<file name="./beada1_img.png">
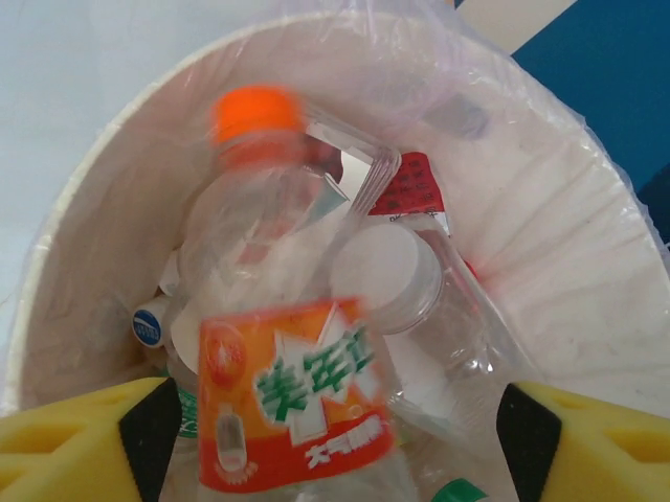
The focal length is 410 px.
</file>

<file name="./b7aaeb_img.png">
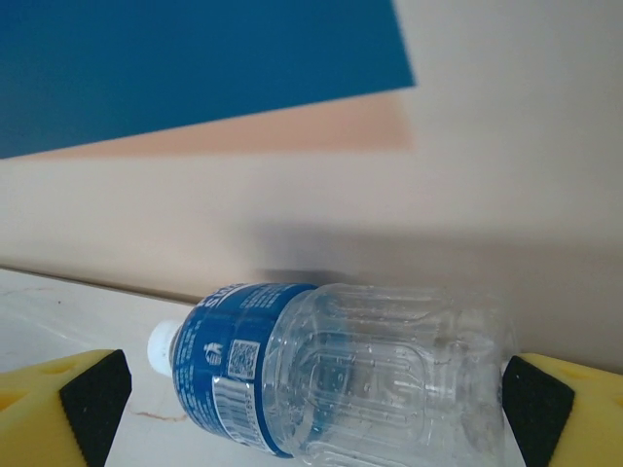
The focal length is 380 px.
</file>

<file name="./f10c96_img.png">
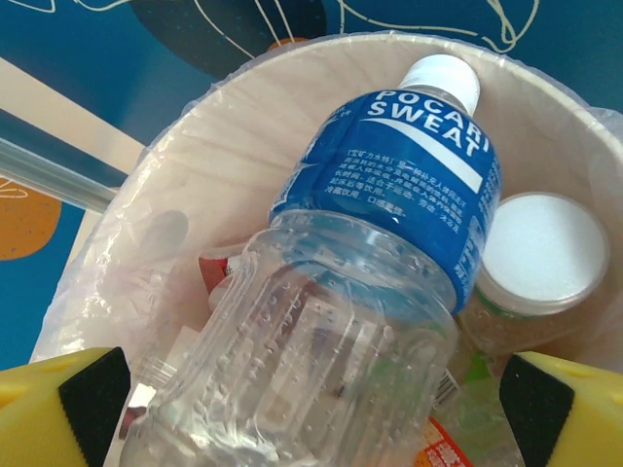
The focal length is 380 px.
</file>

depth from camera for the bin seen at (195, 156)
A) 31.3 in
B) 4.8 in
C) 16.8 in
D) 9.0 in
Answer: D
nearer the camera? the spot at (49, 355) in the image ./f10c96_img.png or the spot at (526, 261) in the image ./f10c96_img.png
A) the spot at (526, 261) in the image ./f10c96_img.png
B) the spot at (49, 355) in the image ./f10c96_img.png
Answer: A
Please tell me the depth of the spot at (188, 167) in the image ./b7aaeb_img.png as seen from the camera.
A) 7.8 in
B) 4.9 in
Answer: B
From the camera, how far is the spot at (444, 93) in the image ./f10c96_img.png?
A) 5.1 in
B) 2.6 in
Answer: A
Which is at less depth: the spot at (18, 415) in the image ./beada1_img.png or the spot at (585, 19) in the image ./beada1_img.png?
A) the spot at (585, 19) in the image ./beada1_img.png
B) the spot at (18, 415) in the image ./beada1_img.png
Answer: B
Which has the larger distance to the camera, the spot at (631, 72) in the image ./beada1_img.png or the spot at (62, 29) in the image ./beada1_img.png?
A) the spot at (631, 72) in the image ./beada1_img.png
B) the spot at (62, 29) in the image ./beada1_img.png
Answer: B
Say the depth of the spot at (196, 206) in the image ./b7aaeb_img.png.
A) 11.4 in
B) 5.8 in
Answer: B
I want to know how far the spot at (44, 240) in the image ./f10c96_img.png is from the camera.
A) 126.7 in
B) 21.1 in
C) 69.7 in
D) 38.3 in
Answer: B
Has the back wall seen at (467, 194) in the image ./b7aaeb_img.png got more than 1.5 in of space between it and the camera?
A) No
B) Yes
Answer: B
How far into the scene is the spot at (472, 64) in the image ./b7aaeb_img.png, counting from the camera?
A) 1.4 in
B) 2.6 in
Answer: B
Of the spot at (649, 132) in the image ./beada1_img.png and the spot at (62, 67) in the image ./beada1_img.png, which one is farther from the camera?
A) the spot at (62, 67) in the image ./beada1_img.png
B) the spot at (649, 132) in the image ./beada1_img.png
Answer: A
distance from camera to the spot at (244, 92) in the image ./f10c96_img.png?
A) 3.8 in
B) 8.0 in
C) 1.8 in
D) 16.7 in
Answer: B
